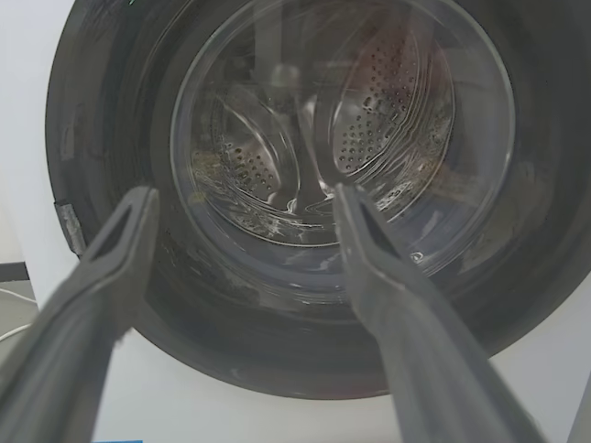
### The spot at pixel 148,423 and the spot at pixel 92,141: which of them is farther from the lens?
the spot at pixel 148,423

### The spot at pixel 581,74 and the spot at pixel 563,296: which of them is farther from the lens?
the spot at pixel 563,296

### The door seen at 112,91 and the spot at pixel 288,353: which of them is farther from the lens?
the spot at pixel 288,353

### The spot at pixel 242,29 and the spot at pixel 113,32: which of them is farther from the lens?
the spot at pixel 242,29

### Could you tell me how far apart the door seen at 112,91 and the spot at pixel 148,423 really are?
38.7 centimetres

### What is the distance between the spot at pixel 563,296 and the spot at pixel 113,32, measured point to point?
45.0 centimetres

